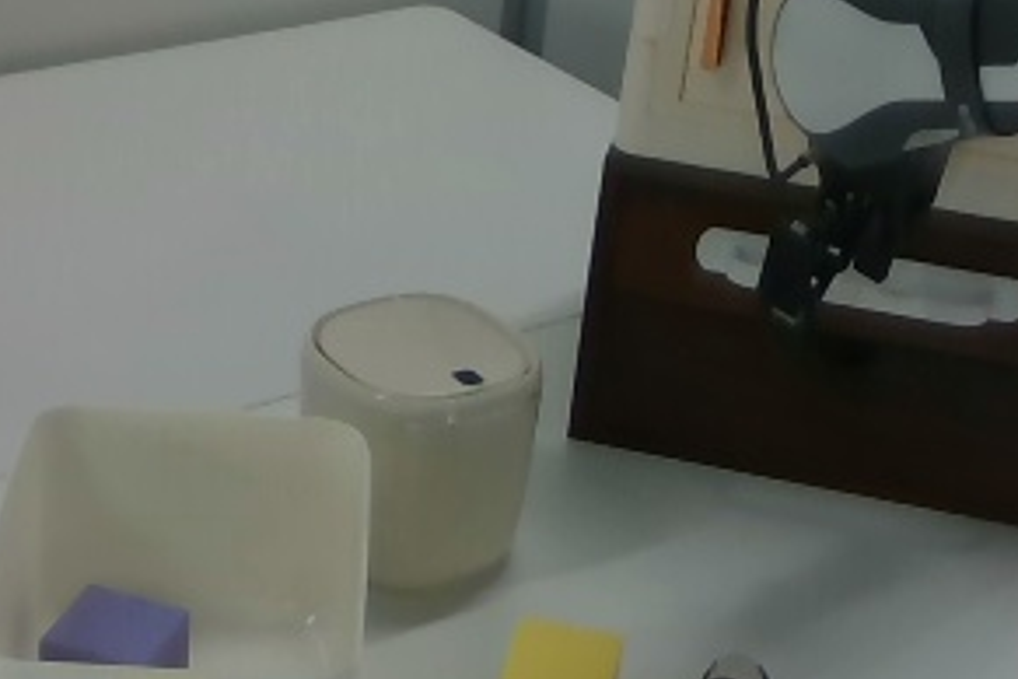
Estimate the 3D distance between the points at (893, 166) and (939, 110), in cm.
23.4
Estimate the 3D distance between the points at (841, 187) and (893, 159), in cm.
3.6
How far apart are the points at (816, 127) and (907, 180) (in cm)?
18.5
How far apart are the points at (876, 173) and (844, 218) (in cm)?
3.8
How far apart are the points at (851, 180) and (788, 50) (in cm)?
19.3
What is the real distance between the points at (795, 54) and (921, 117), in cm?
7.7
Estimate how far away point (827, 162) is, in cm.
116.0
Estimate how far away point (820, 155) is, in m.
1.16
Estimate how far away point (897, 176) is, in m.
1.15
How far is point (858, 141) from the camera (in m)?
0.97
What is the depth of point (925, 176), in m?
1.15
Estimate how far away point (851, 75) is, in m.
0.94
